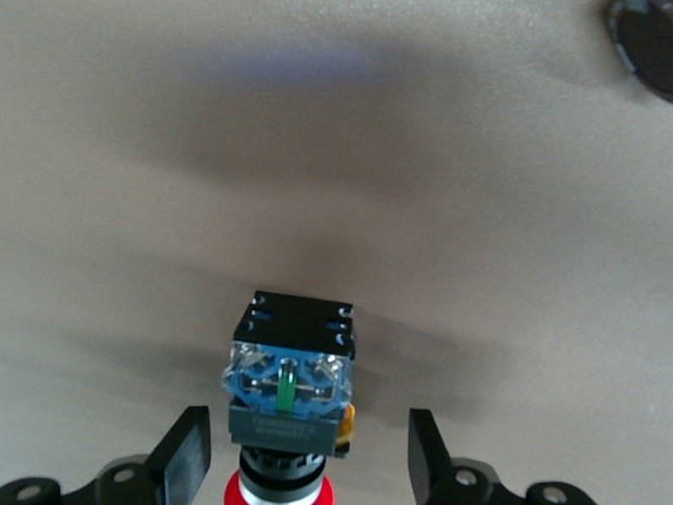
- For this image, determine the depth of the surface at 88,405. (in centimetres) A rough figure will do. Number only.
= 17
- distance from the surface at 670,384 to the red button @ 288,421? (in centimetres) A rough figure will do. Number only.
= 13
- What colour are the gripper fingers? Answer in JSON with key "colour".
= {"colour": "black"}
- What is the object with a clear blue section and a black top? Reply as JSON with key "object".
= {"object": "push button switch"}
- Find the distance between the red button @ 288,421 and the camera. (in centimetres) A rough figure will do. Number only.
= 13
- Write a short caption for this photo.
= A push button switch lies on a pale surface between two gripper fingers.
- camera to the surface at 647,27 longer than camera to the surface at 35,195?
= no
